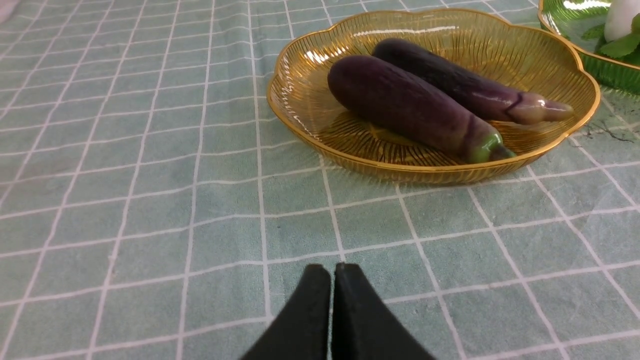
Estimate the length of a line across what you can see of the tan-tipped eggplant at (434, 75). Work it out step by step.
Real size ≈ 15.2 cm
Opposite edges: (373, 51), (549, 121)
Apparent size = √((549 − 373)² + (121 − 51)²) = 189 px
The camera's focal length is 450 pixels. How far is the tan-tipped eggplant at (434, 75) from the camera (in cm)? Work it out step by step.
Distance from the camera = focal length × real size ÷ apparent size = 450 × 15.2 ÷ 189 = 36.2 cm
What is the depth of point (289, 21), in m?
0.547
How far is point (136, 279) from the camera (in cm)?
27.2
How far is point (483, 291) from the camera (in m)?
0.251
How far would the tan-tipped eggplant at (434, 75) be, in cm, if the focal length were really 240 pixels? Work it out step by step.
Distance from the camera = focal length × real size ÷ apparent size = 240 × 15.2 ÷ 189 = 19.3 cm
